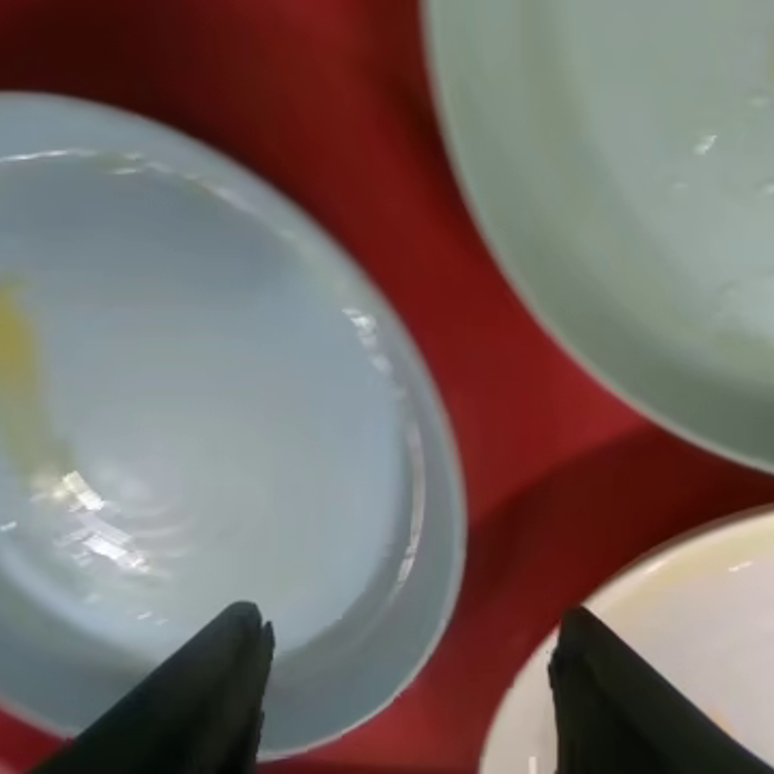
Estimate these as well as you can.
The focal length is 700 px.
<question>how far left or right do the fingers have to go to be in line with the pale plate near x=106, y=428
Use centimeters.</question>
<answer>The left/right displacement of the pale plate near x=106, y=428 relative to the tool tip is 8.2 cm left.</answer>
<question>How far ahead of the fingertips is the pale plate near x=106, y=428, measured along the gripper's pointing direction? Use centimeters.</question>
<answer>Along where the gripper points, the separation between its tips and the pale plate near x=106, y=428 is 9.5 cm.</answer>
